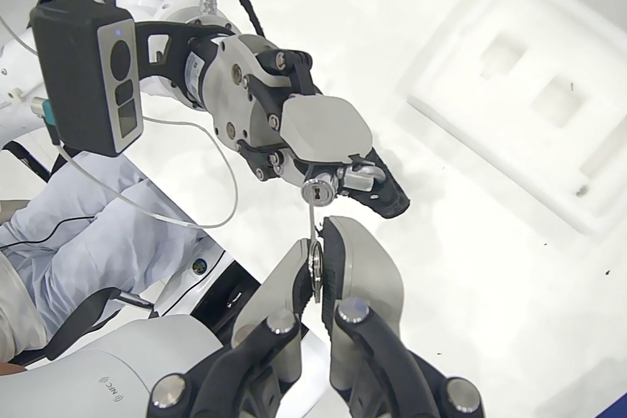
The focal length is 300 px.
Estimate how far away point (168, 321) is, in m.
0.52
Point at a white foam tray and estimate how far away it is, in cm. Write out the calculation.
Pixel: (549, 92)
Endpoints: (505, 173), (615, 26)
Apparent span = sqrt((615 - 505)**2 + (173 - 26)**2) = 184 px
True span ~ 22.2 cm
Depth = focal length * true span / apparent span = 300 * 22.2 / 184 = 36.2 cm
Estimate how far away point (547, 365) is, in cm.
41.9
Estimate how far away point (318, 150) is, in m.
0.15
